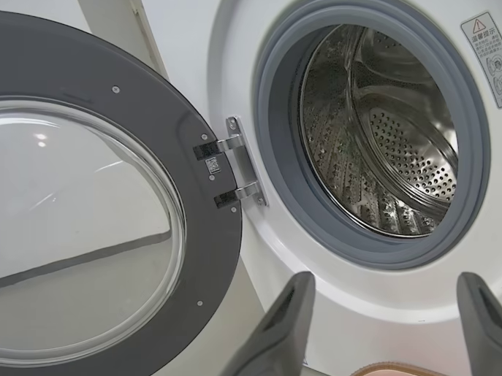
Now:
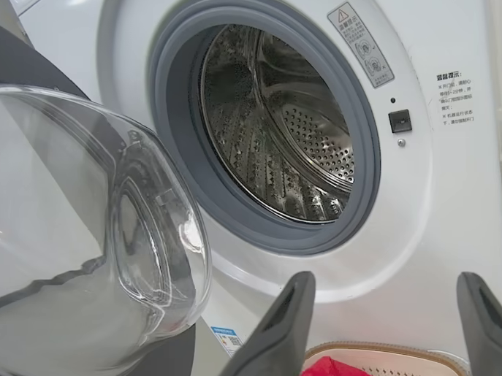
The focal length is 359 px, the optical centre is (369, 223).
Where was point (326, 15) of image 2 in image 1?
[459, 24]
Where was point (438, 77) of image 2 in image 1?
out of view
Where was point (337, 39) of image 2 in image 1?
[467, 51]
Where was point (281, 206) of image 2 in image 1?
[356, 211]
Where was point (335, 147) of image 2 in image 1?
[417, 157]
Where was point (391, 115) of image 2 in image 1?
out of view
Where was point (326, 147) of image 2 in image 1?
[409, 156]
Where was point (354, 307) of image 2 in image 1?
[423, 332]
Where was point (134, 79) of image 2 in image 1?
[241, 70]
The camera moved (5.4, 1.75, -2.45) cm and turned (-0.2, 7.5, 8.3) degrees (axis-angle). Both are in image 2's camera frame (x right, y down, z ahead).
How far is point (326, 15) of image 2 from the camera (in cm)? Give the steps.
In image 1: (459, 24)
Lens distortion: small
With the camera's turn undone = (459, 24) rotated by (0.2, -7.5, -8.3) degrees = (382, 19)
Shift in x = 382 - 326 = 56 px
Pixels from centre = 382 - 369 = 13 px
Depth = (focal length * move right - pixels from centre * move ahead) / shift = (359 * 5.4 - 13 * (-2.45)) / 56 = (1938.6 - (-31.85)) / 56 = 1970.45 / 56 = 35.2 cm
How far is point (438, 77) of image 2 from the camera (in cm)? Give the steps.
In image 1: out of view, so can't triangulate
Estimated depth ≈ 32.6 cm
